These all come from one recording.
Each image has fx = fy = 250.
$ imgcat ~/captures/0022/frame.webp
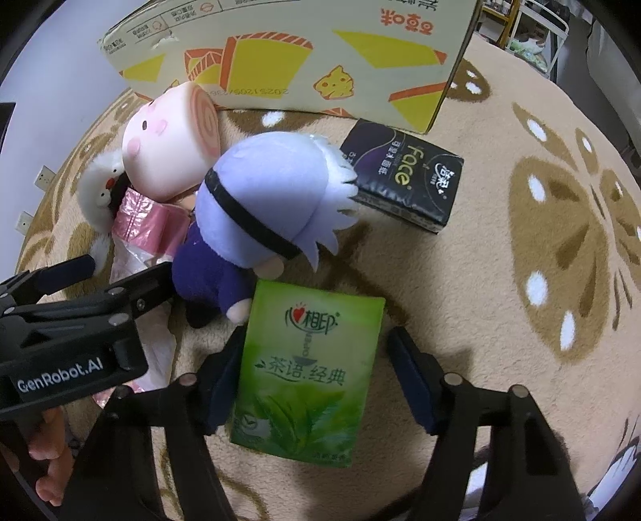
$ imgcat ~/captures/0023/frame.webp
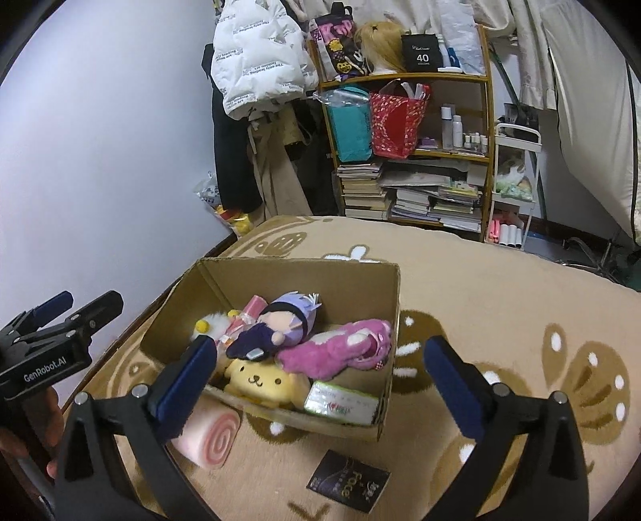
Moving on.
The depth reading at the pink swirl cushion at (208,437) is 18 cm.
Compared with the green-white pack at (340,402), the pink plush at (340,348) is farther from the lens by 6 cm.
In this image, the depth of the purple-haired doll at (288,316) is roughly 23 cm.
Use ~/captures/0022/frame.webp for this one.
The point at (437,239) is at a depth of 12 cm.
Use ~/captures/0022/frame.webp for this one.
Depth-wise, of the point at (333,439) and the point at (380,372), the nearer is the point at (333,439).
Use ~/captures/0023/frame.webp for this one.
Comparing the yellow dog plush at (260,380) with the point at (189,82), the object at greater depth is the point at (189,82).
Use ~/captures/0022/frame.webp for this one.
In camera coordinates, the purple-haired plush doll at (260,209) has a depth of 8 cm.
